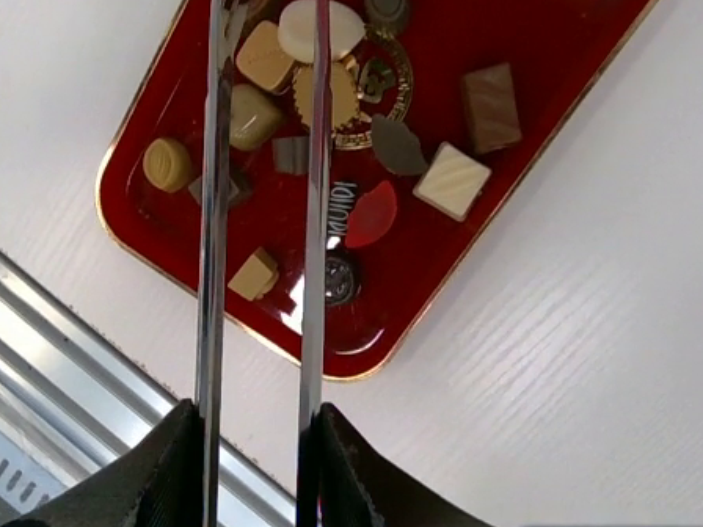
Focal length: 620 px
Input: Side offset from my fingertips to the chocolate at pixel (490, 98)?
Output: 0.095 m right
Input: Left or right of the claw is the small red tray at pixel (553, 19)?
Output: right
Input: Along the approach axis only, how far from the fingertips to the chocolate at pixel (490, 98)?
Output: ~0.157 m
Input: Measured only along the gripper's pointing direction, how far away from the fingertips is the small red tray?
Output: ~0.183 m
